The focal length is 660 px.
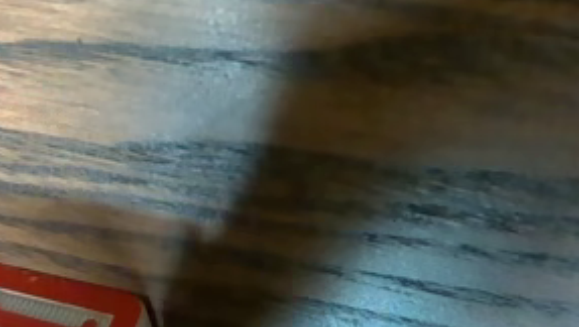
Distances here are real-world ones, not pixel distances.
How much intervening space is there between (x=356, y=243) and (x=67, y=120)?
3.4 cm

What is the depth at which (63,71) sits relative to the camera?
0.06m

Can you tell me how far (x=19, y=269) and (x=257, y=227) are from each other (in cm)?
4.3

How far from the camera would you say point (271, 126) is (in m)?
0.06

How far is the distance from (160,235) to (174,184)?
1.0 cm

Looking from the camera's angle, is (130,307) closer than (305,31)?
No

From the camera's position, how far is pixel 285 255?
7.6 cm

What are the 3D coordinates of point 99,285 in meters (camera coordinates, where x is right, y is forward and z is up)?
(-0.027, 0.092, -0.018)

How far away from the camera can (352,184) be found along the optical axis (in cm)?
6.5

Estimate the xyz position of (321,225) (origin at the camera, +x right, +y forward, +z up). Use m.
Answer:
(0.003, 0.071, -0.006)

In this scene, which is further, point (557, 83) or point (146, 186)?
point (146, 186)

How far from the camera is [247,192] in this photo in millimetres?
70

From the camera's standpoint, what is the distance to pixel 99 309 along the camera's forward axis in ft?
0.29

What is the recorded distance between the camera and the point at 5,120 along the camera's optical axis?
0.236ft

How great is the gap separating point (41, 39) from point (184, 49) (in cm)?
1.6

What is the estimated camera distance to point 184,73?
0.06m

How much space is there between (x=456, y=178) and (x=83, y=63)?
0.122ft

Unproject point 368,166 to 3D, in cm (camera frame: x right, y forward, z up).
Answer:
(0.7, 6.3, 0.0)

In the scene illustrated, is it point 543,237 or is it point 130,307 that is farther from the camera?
point 130,307

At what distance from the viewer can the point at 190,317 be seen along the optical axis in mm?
91

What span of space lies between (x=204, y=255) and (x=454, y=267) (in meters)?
0.03
